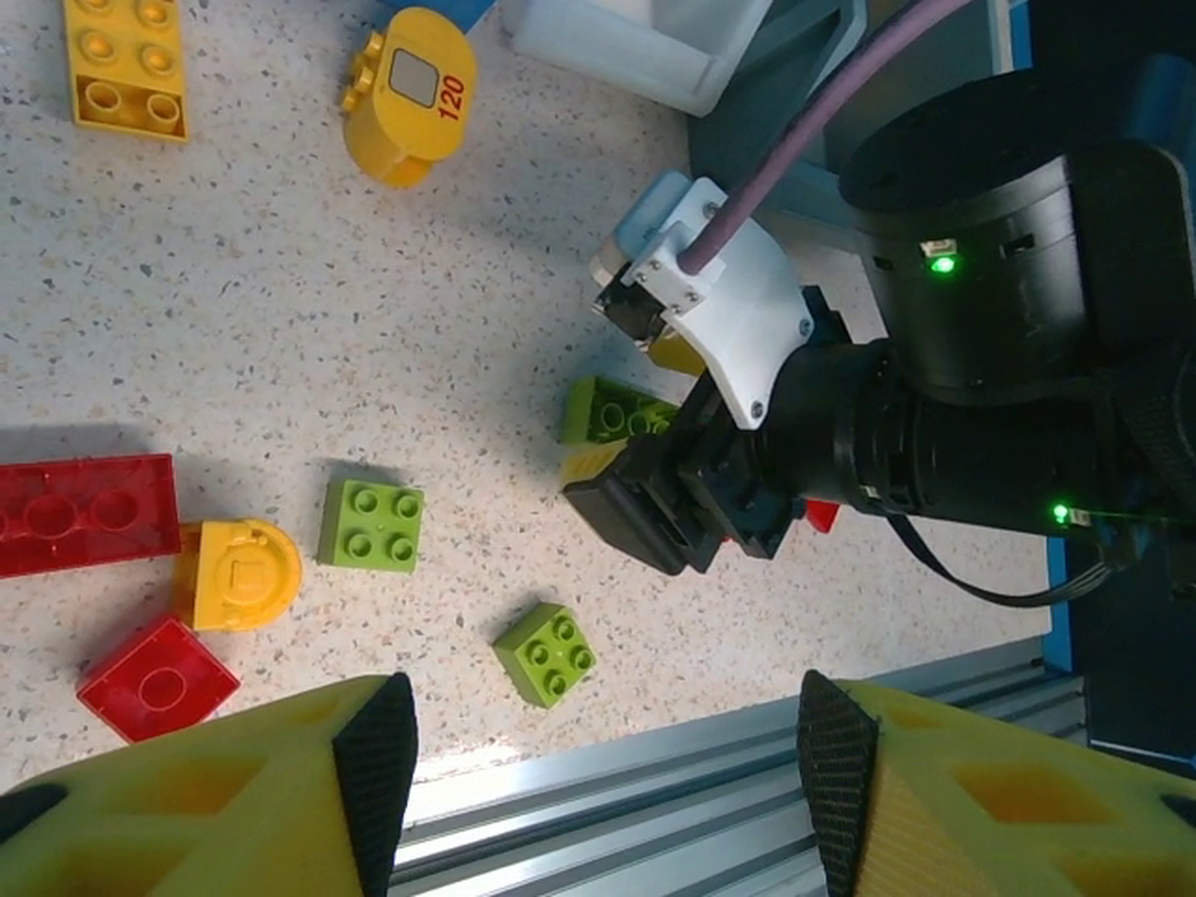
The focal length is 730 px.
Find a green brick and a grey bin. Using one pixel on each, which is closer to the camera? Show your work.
Green brick: at (546, 654), depth ≈ 30.6 cm
Grey bin: at (804, 38), depth ≈ 34.5 cm
Compare the depths: 30.6 < 34.5
Closer to the camera: green brick
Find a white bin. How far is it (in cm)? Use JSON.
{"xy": [669, 51], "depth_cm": 35.2}
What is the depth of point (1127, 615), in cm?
67.1
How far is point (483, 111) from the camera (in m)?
0.335
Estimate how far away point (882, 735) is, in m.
0.072
